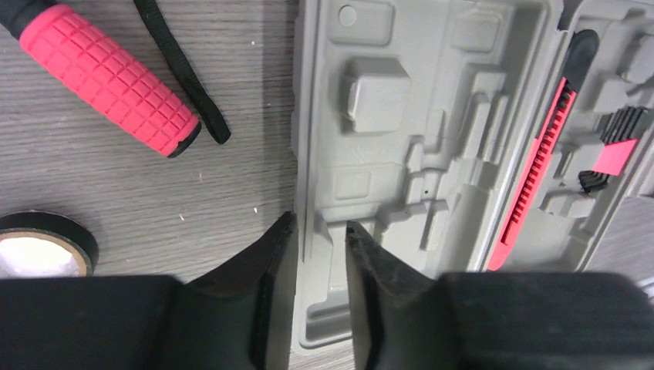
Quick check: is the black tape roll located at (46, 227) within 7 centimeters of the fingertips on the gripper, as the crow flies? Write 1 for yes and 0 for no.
0
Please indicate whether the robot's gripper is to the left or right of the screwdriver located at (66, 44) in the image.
Right
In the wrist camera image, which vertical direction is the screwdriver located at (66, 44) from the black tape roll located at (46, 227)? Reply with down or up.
Up
